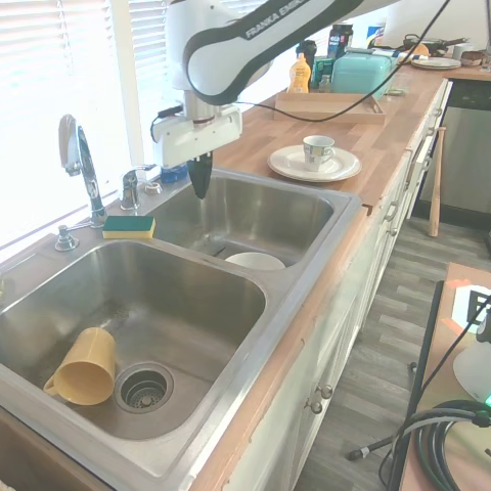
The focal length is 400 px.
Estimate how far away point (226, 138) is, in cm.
77.8
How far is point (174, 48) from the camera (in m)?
0.635
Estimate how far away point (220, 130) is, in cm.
75.8
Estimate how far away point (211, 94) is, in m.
0.560
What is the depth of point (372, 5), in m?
0.486
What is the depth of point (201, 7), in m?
0.600
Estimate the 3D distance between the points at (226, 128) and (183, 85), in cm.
13.6
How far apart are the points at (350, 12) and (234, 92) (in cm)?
16.6
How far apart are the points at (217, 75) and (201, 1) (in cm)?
14.8
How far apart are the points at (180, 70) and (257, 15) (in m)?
0.188
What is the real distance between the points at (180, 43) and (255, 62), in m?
0.164
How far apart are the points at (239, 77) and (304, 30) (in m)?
0.096
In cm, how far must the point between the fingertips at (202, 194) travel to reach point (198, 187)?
2.7
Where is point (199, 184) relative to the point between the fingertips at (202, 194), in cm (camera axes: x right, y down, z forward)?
-0.4, -1.6, -3.2
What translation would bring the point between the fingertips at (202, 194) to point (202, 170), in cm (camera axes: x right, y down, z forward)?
0.0, -4.2, -4.4
